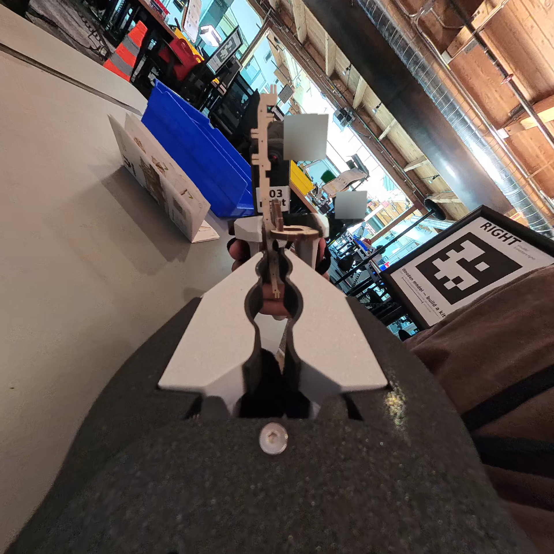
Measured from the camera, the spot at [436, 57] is 2.81 metres away.
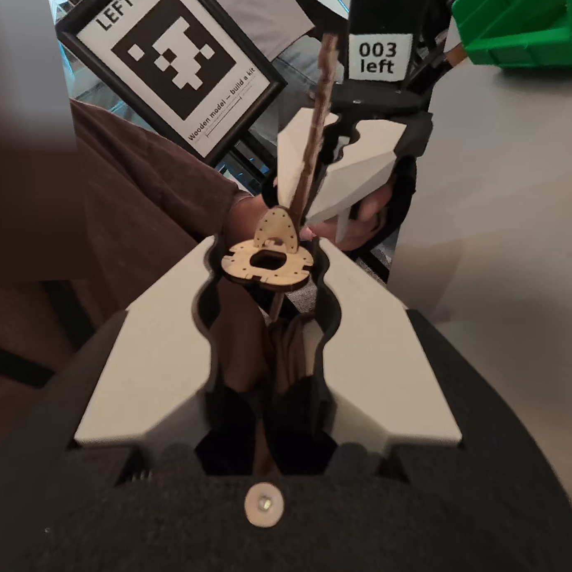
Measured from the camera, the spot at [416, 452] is 0.06 metres away.
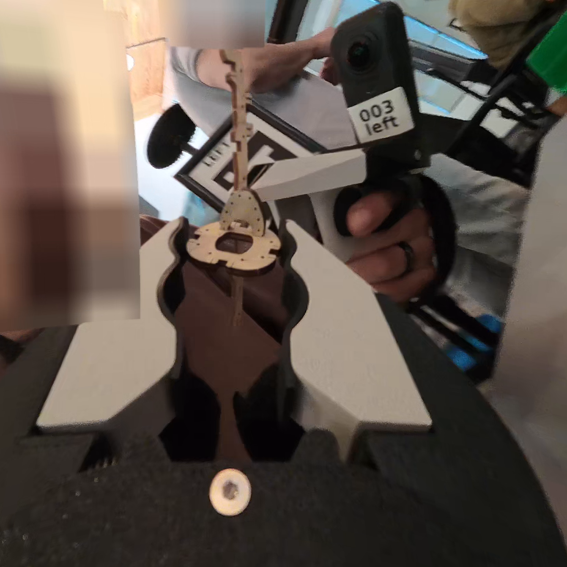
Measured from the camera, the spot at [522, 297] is 0.31 metres away.
